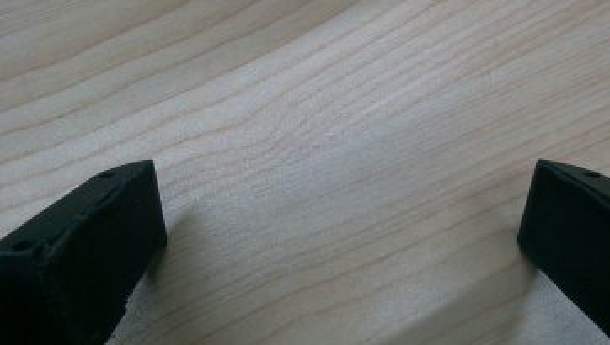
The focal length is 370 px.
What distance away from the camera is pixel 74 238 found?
60 mm

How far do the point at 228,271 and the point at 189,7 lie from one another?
0.093 m

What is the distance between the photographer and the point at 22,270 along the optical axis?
0.176 ft

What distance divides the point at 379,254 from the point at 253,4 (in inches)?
3.79

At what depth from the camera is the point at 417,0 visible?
13.1 centimetres

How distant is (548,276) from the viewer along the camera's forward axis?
0.084m

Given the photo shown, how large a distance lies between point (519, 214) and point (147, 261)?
96 millimetres

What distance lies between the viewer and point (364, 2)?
131mm

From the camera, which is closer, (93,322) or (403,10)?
(93,322)

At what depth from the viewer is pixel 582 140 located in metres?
0.108

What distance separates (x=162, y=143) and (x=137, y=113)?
0.014 m

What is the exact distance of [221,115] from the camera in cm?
11.4

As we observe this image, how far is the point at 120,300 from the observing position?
7.0 centimetres

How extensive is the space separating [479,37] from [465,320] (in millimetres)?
92

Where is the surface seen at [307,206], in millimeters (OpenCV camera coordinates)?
(1, 9, 101)

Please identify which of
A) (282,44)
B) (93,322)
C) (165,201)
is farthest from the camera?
(282,44)

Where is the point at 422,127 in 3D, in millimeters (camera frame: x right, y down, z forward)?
(36, -14, 111)

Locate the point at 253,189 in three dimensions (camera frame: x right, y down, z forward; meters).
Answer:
(-0.014, 0.005, 0.104)

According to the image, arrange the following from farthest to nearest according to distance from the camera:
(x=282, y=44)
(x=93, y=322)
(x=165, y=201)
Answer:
1. (x=282, y=44)
2. (x=165, y=201)
3. (x=93, y=322)

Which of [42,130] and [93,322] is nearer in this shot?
[93,322]

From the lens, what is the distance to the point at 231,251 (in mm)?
97

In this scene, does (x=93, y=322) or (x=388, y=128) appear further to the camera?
(x=388, y=128)

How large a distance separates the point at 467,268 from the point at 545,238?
0.022 meters
